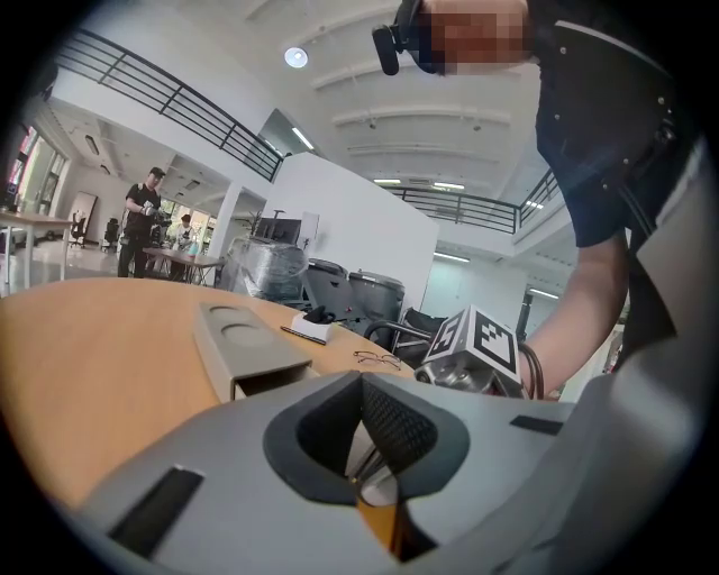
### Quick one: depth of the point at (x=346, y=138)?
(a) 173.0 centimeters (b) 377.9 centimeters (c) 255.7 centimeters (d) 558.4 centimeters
d

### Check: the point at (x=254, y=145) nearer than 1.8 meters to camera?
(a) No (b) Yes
a

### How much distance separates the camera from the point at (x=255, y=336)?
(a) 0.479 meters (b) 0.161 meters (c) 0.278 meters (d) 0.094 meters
c

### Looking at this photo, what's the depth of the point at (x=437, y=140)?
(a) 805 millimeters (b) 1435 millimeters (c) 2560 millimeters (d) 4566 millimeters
d

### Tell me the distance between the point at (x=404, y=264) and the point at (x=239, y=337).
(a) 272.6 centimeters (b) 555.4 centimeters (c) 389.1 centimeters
a

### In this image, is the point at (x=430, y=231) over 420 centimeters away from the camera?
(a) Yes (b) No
b

